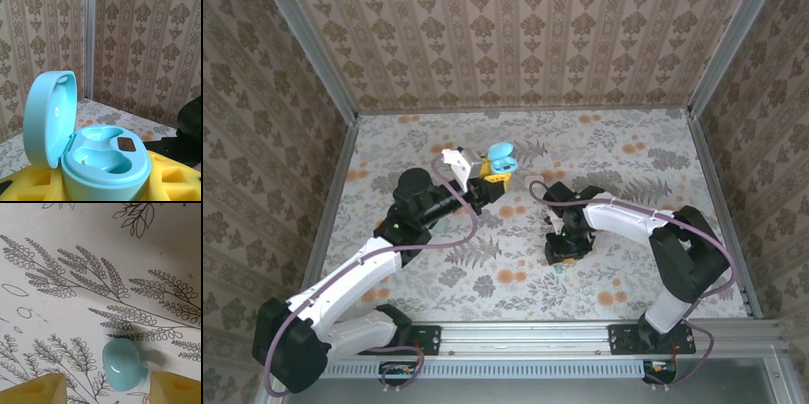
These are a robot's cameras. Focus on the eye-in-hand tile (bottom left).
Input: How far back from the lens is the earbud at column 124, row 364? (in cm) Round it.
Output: ~11 centimeters
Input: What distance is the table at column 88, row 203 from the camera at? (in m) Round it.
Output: ~0.09 meters
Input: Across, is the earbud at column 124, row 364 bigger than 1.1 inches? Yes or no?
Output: No
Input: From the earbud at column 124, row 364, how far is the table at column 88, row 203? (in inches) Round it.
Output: ~2 inches
